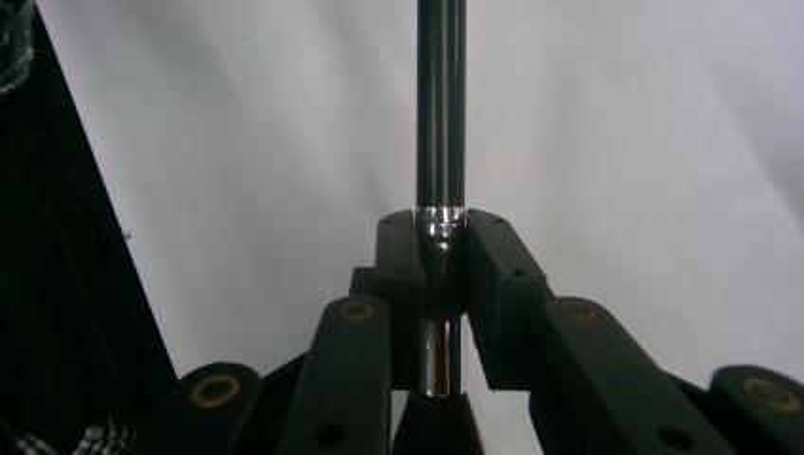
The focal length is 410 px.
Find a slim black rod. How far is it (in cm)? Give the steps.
Location: (448, 54)
Edge pixels: (418, 103), (463, 103)
Apparent size = 463 − 418 = 45 px
Real size ≈ 1.0 cm
Distance = focal length × real size / apparent size = 410 × 1.0 / 45 = 9.1 cm
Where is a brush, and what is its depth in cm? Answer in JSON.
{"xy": [437, 431], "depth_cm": 8.8}
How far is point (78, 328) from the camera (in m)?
0.205
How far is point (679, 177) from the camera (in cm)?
16.7
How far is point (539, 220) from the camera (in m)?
0.170
